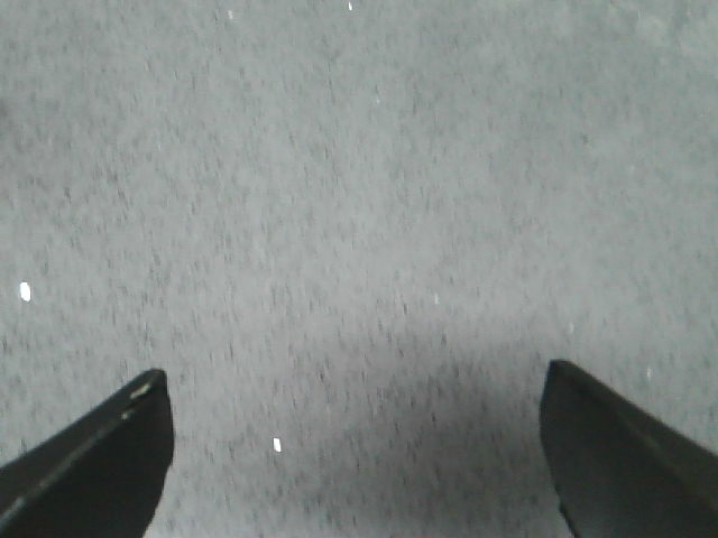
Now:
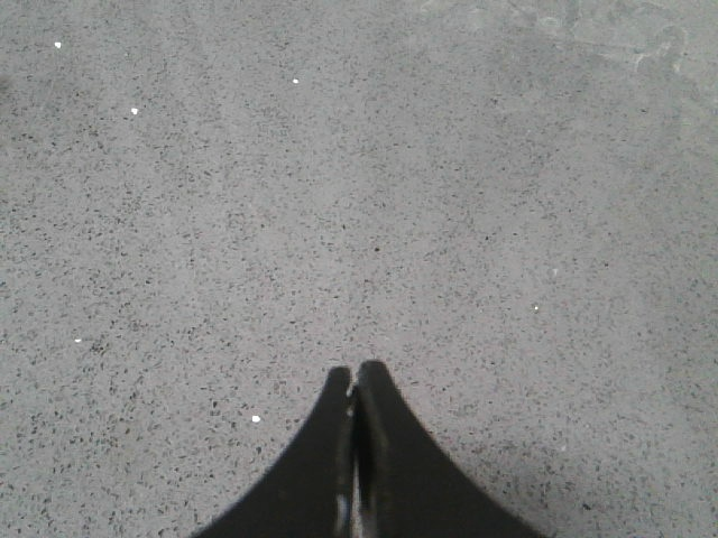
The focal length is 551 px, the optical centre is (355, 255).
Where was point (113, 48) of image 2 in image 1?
[132, 57]
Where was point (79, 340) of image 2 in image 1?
hidden
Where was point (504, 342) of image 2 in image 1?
hidden
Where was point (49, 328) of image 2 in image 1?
hidden
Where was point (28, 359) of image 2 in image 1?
hidden
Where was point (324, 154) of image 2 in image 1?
[383, 211]
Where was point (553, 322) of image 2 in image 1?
hidden
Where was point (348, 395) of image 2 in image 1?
on the gripper
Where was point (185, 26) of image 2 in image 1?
[216, 25]
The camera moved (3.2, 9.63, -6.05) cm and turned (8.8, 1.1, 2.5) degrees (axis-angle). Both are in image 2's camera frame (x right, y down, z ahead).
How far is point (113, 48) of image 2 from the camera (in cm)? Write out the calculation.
In image 1: (132, 57)
Lens distortion: small
Without the rotation = (132, 57) rotated by (-8.8, -1.1, -2.5) degrees = (123, 157)
Parallax in y = 157 - 48 = 109 px
Pixels from centre = 157 - 255 = -98 px
Depth = (focal length * move down - pixels from centre * move ahead) / parallax = (551 * 9.63 - (-98) * (-6.05)) / 109 = (5306.13 - 592.9) / 109 = 4713.23 / 109 = 43.2 cm
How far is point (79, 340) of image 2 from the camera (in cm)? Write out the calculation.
In image 1: hidden, so can't triangulate
Estimated depth ≈ 30.1 cm
